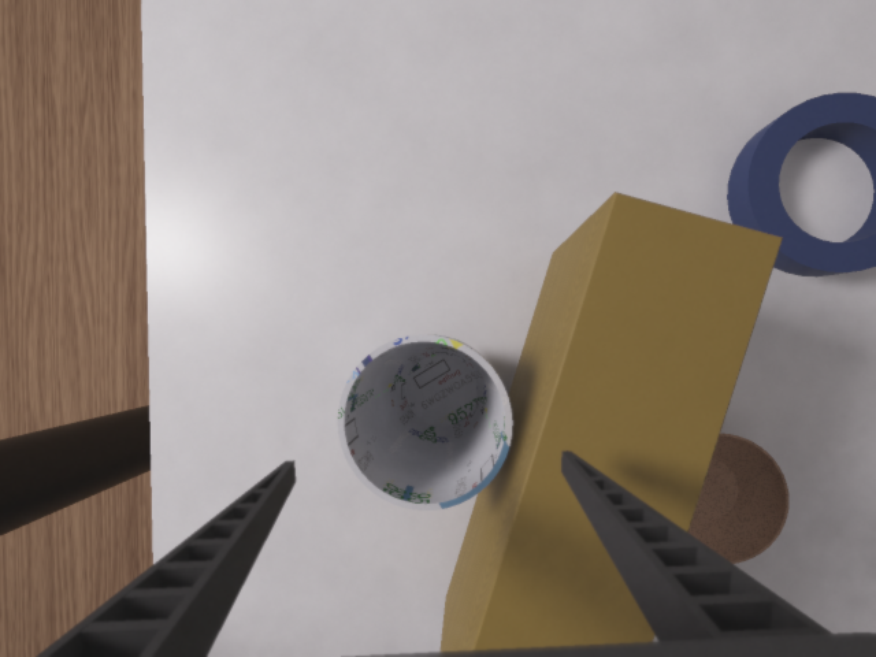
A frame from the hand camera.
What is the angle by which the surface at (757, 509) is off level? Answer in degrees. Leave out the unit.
40
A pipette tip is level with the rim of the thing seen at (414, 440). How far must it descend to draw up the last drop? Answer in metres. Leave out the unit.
0.113
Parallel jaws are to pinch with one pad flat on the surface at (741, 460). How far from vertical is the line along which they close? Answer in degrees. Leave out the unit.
39
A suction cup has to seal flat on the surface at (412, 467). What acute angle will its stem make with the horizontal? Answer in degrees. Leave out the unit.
3
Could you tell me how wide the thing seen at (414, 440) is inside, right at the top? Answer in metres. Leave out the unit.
0.076
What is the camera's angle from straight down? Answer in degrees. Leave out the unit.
5
